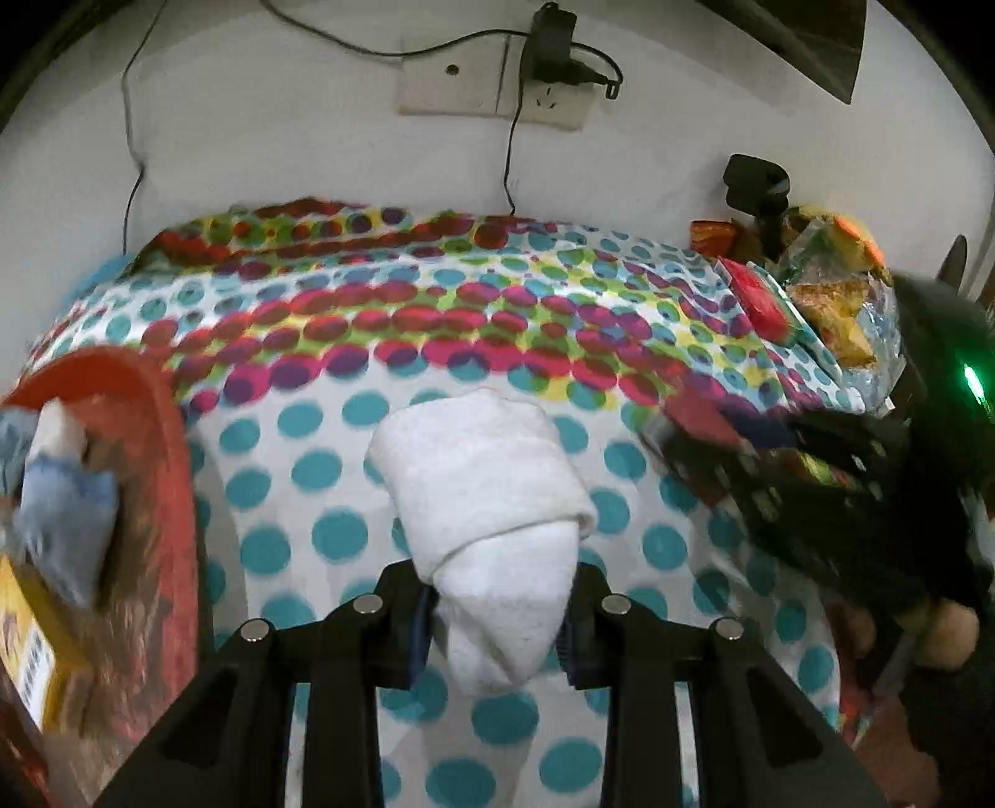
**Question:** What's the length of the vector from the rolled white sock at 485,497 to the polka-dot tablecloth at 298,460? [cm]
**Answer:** Roughly 11.7 cm in a straight line.

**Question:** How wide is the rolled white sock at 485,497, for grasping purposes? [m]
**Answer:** I'd say 0.044 m.

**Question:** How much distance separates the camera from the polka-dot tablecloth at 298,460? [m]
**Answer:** Maybe 0.161 m.

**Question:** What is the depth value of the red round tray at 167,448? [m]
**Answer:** That's 0.111 m.

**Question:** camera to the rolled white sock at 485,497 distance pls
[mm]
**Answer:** The depth is 82 mm.

